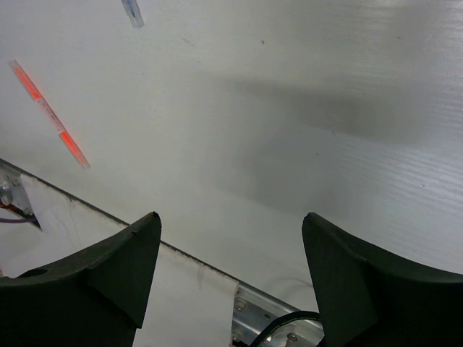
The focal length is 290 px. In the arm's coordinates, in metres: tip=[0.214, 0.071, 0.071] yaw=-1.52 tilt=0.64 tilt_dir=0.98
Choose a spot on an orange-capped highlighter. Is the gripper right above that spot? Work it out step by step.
Orange-capped highlighter: at (23, 77)
Spot straight below the gripper: (290, 158)
Gap right in the picture ≈ -0.342 m
Gap up in the picture ≈ 0.033 m
Picture right, in the arm's axes = (cos(yaw), sin(yaw)) = (cos(-1.52), sin(-1.52)) = (0.051, -0.999)
Picture up, in the arm's axes = (-sin(yaw), cos(yaw)) = (0.999, 0.051)
Move = gap right × picture right + gap up × picture up = -0.342 × (0.051, -0.999) + 0.033 × (0.999, 0.051) = (0.016, 0.343) m
Target = tip + move = (0.214, 0.071) + (0.016, 0.343) = (0.230, 0.414) m
Distance to move = √(0.016² + 0.343²) = 0.343 m
Lined up (within 0.02 m)? 0.343 ≥ 0.02, so no
